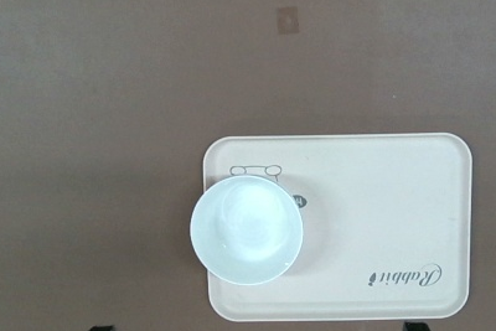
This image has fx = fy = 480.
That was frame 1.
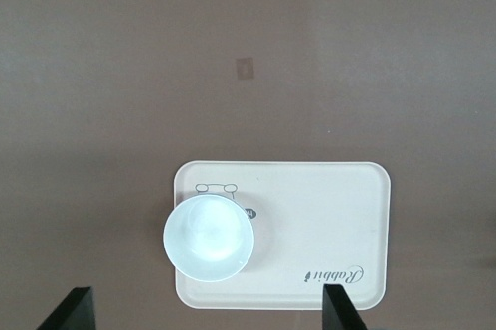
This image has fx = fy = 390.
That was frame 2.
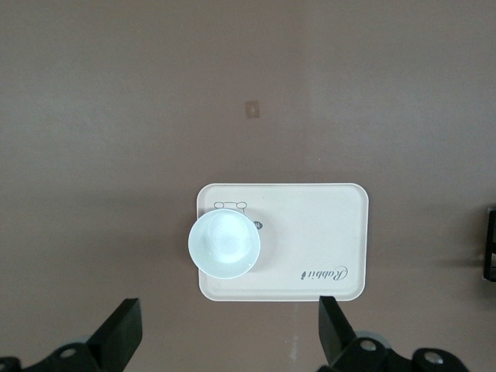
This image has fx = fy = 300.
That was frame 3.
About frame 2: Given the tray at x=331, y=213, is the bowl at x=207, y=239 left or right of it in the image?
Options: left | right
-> left
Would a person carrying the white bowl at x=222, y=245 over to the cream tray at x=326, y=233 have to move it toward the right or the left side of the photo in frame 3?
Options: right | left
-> right
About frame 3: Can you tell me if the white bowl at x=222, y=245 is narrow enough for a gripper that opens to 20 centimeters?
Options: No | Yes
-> Yes
